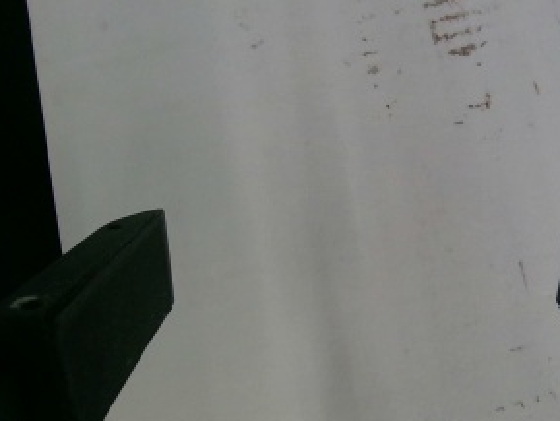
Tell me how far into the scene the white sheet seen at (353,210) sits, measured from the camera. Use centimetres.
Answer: 22.6cm
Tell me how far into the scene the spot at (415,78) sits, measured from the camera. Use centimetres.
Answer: 23.2cm
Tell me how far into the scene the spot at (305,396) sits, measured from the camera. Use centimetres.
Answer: 21.7cm
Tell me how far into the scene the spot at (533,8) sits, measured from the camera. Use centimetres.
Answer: 23.1cm
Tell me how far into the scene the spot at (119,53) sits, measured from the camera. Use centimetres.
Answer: 24.5cm
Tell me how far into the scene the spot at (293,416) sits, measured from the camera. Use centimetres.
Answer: 21.6cm
